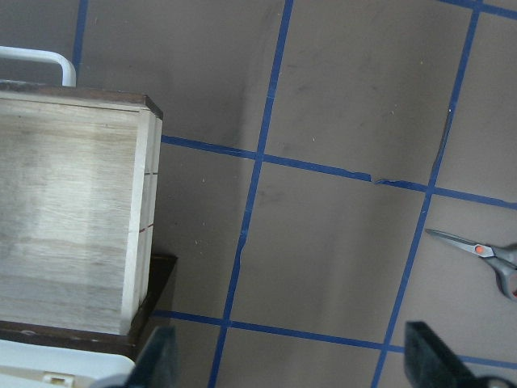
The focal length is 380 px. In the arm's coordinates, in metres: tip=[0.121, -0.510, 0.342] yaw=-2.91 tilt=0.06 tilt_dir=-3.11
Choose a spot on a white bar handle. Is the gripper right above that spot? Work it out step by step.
White bar handle: at (51, 58)
Where the gripper would land: (255, 209)
Gap right in the image ≈ -0.188 m
Gap up in the image ≈ 0.167 m
Image right, in the arm's axes = (cos(yaw), sin(yaw)) = (cos(-2.91), sin(-2.91)) = (-0.973, -0.230)
Image up, in the arm's axes = (-sin(yaw), cos(yaw)) = (0.230, -0.973)
Move = gap right × image right + gap up × image up = -0.188 × (-0.973, -0.230) + 0.167 × (0.230, -0.973) = (0.221, -0.119) m
Goal = tip + move = (0.121, -0.510) + (0.221, -0.119) = (0.342, -0.629) m
Distance to move = √(0.221² + (-0.119)²) = 0.251 m
Lined up (within 0.02 m)? 0.251 ≥ 0.02, so no
